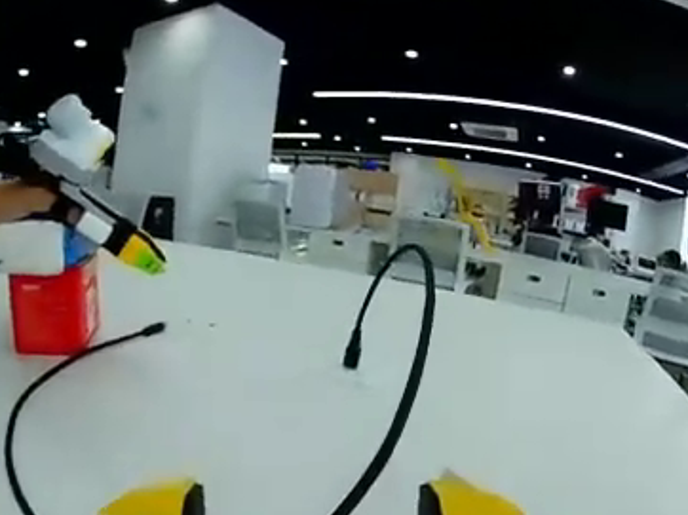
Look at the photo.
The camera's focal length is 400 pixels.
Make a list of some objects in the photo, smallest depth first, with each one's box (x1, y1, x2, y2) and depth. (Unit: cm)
1. red box: [8, 258, 99, 355], 35.2 cm
2. white office chair: [392, 217, 469, 291], 209.3 cm
3. white office chair: [234, 198, 287, 258], 261.0 cm
4. white office chair: [521, 230, 563, 260], 348.6 cm
5. computer monitor: [517, 181, 563, 228], 404.8 cm
6. computer monitor: [587, 198, 629, 236], 409.9 cm

